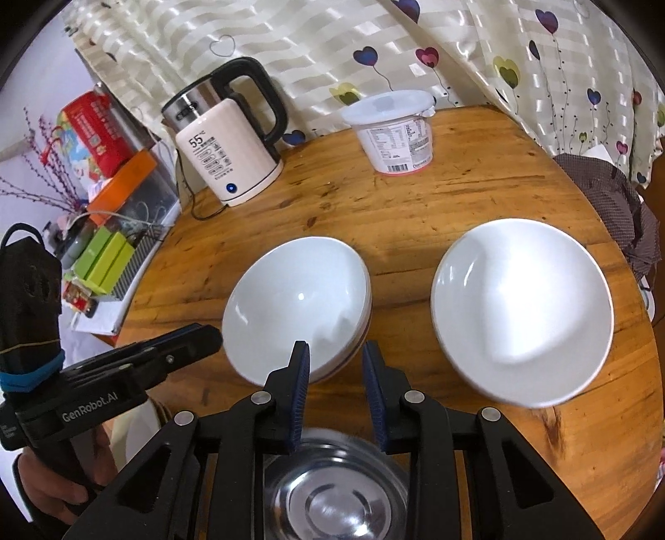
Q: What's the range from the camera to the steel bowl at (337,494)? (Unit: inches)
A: 5.0 inches
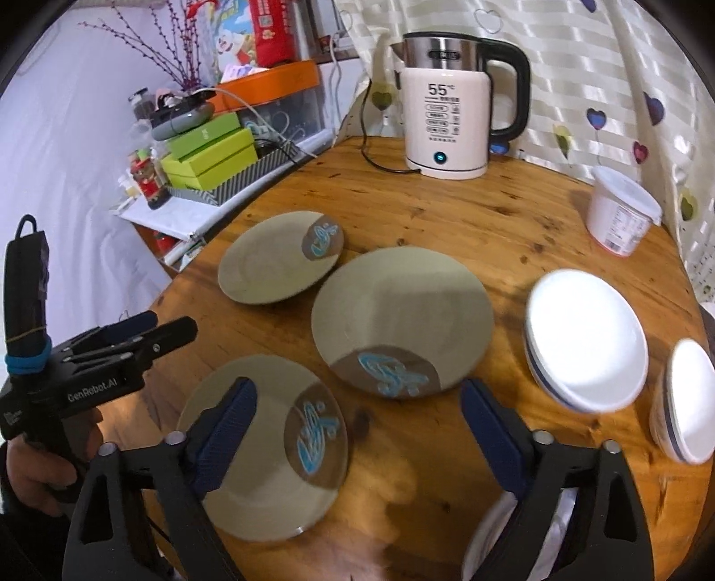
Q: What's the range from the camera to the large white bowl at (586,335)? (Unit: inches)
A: 6.4 inches
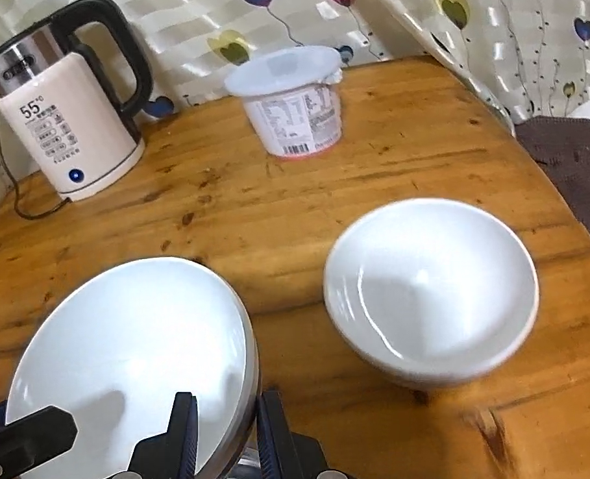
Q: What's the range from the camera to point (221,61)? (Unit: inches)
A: 22.2 inches
